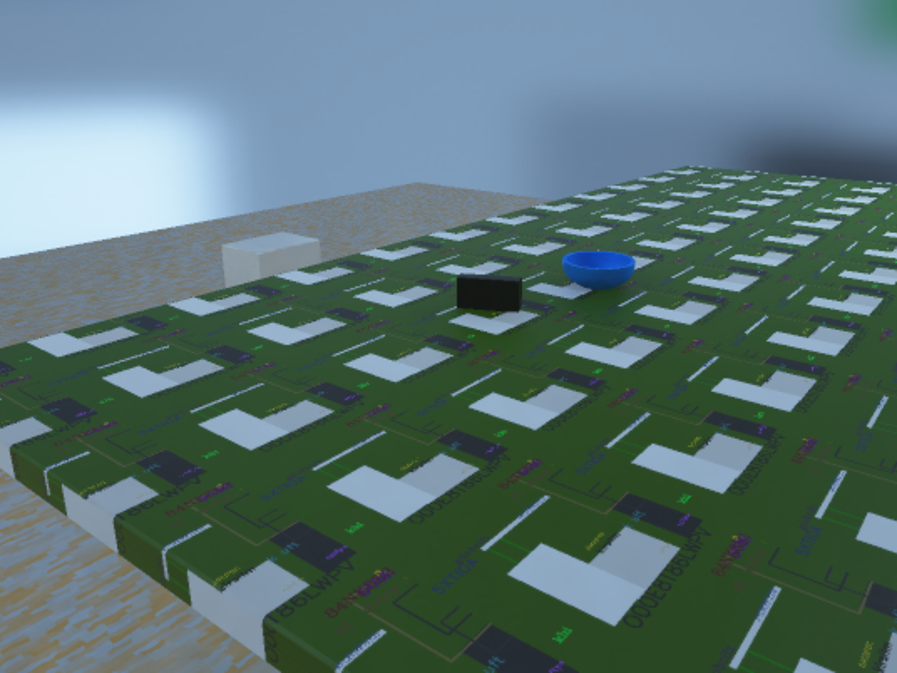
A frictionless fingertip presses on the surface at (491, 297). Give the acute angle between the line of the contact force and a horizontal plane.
0°.

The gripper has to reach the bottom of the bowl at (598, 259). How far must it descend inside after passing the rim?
2.9 cm.

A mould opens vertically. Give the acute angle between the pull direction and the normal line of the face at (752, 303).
0°.

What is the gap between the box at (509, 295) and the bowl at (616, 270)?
9.2 cm.

